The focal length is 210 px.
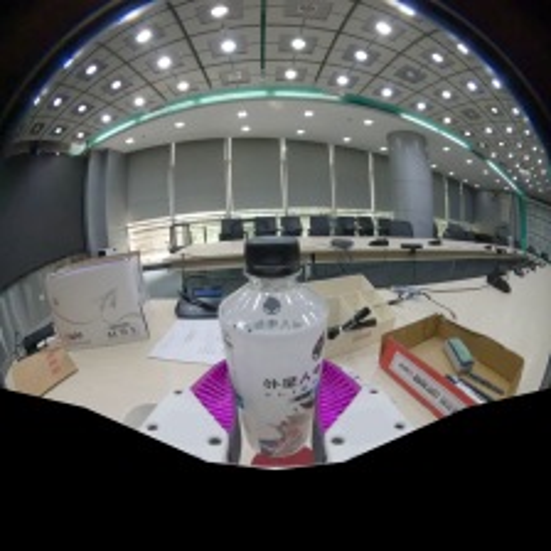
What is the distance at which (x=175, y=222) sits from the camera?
4.679 meters

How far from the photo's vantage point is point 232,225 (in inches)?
177.41

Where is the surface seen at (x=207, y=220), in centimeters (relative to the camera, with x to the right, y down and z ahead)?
(-164.8, -129.5, 484.8)

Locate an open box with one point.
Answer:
(451, 360)

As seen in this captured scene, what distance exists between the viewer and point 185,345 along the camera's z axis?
475mm

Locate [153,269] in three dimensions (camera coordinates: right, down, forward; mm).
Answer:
(-2905, -118, 4484)

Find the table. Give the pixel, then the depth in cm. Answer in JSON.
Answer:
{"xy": [136, 375], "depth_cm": 34.6}

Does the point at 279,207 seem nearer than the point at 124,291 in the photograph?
No

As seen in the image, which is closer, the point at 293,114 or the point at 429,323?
the point at 429,323

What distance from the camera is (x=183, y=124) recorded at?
3108 mm

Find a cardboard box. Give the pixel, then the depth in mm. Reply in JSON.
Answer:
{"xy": [99, 301], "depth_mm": 395}

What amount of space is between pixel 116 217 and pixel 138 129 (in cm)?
208.4

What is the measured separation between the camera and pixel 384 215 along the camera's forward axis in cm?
592.8

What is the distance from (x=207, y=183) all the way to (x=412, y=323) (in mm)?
5178

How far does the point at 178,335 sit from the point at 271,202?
5004mm

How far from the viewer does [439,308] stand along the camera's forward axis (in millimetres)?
585

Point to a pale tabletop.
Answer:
(99, 375)

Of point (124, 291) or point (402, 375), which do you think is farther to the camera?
point (124, 291)

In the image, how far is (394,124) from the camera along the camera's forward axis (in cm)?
296.4

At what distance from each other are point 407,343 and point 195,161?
5.401 meters

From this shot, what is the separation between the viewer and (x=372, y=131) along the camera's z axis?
363.8 centimetres
